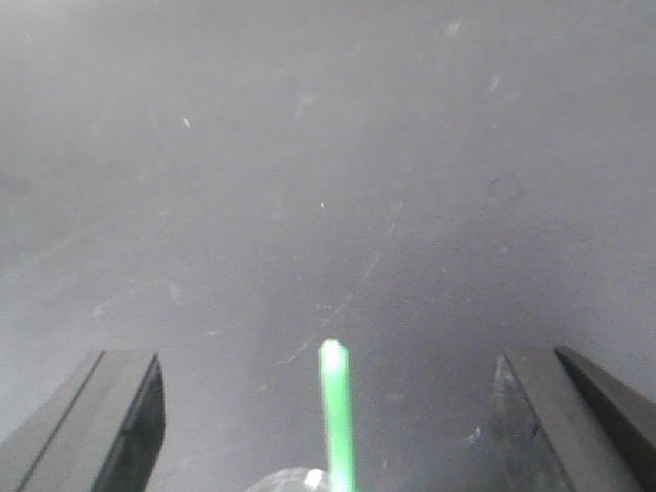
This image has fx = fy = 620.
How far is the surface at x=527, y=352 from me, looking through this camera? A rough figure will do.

Approx. 10 cm.

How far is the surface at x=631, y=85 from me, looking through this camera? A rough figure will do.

Approx. 21 cm.

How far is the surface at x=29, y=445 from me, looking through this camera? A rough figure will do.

Approx. 8 cm.

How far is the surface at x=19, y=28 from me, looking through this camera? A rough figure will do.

Approx. 40 cm.

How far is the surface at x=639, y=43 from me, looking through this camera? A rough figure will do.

Approx. 21 cm.

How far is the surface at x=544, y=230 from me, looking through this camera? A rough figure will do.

Approx. 20 cm.

